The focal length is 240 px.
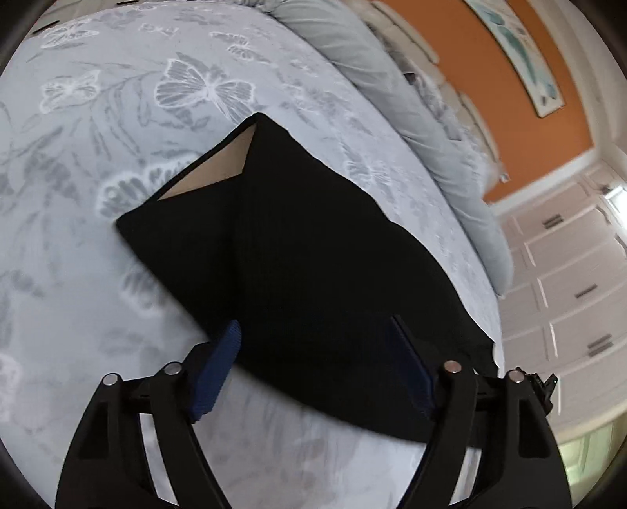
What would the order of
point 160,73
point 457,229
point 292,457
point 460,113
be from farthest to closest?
point 460,113, point 457,229, point 160,73, point 292,457

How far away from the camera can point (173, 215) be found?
131 mm

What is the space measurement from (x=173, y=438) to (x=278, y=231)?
15.4 cm

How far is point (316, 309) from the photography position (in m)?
0.17

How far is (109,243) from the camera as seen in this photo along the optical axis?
10.2cm

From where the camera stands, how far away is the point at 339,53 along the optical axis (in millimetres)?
585

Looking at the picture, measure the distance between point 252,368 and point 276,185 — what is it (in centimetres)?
14.3

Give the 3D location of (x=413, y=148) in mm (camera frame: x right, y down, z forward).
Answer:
(355, -374, 737)

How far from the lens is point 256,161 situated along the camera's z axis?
193mm

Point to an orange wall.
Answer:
(490, 78)

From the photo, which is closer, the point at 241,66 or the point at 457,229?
the point at 241,66

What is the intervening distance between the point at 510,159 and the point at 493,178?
0.41m

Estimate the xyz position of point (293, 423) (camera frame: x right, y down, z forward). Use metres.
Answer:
(-0.013, 0.115, 0.135)

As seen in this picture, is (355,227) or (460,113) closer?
(355,227)

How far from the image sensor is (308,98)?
0.35m

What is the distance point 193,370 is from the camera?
70 mm

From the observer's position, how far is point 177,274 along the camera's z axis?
0.12 metres

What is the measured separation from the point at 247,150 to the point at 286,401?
20.5 cm
